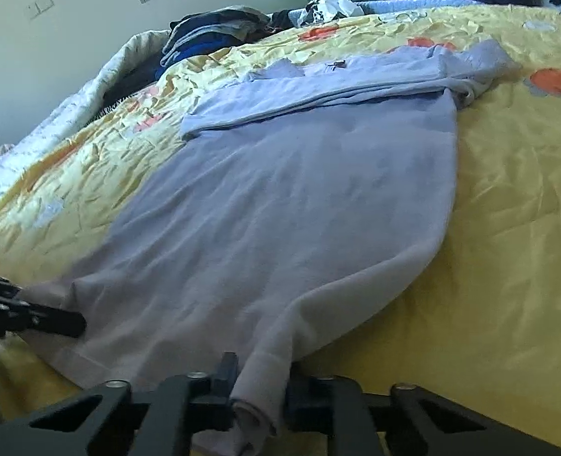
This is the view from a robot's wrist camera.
Please verify whether the lens is less than 10in from point column 200, row 337.
[A] Yes
[B] No
Answer: [A] Yes
camera distance: point column 97, row 235 less than point column 495, row 414?
[A] Yes
[B] No
Answer: [B] No
What's the additional depth of point column 194, row 9 compared with point column 553, row 331?
[A] 75.6in
[B] 50.3in
Answer: [A] 75.6in
How far does the camera sit from point column 100, row 13?
[A] 39.2in
[B] 124.8in
[C] 222.7in
[D] 69.9in
Answer: [D] 69.9in
depth from camera for point column 404, row 162
[A] 16.6in
[B] 9.5in
[C] 3.1in
[D] 5.4in
Answer: [B] 9.5in
Based on this photo, what's the distance between point column 404, row 162 and point column 495, row 414?
[A] 6.8in
[B] 3.2in
[C] 1.5in
[D] 0.7in
Answer: [A] 6.8in
